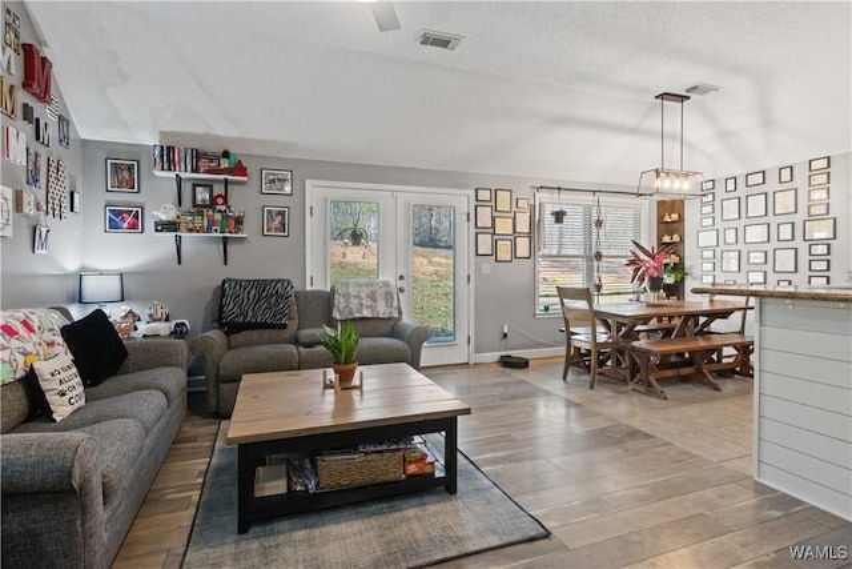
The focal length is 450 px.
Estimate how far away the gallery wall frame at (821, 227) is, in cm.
466.4
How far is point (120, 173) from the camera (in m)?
3.945
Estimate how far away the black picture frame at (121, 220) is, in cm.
394.9
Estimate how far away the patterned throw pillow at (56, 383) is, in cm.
207.4
